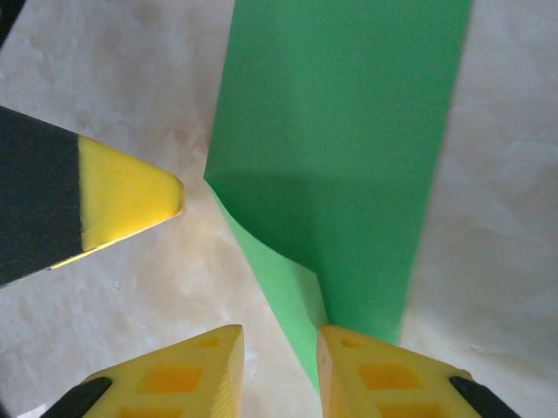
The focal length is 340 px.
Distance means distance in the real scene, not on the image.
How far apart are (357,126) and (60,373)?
0.892ft

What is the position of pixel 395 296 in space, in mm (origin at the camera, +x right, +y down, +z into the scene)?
(42, 30, 122)

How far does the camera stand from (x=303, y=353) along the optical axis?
141mm

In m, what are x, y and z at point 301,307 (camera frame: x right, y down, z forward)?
(0.009, 0.038, 0.139)

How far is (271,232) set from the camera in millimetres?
148

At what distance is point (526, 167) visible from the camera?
0.332ft

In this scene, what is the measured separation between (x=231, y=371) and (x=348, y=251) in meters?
0.07

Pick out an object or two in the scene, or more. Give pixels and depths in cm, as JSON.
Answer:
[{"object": "paper", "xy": [349, 148], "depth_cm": 13.0}]

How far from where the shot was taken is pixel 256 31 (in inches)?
5.93

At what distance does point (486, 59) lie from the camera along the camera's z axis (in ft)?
0.35

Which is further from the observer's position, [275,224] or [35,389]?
[35,389]

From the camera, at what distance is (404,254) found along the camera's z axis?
120 mm

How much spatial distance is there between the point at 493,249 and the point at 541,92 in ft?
0.16

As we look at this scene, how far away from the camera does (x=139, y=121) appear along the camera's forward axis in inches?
7.66

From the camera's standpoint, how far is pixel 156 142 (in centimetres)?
18.7

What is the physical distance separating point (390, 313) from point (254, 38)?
0.418 feet

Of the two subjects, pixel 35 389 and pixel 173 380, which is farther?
pixel 35 389

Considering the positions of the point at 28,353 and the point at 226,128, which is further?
the point at 28,353
